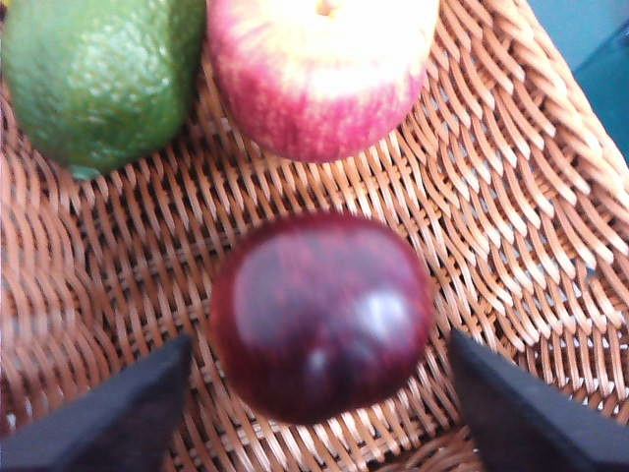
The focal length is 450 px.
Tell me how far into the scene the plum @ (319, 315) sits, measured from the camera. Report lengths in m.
0.102 meters from the camera.
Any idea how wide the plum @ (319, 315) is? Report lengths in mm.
It's about 57 millimeters across.
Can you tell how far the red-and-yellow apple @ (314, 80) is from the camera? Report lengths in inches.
Maybe 4.7 inches.
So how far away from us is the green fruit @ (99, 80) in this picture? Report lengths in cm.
Roughly 12.7 centimeters.
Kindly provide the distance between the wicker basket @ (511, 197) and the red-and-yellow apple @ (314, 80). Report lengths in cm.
Roughly 8.2 centimeters.
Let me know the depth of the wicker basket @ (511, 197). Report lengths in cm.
The wicker basket @ (511, 197) sits about 15.6 centimeters away.
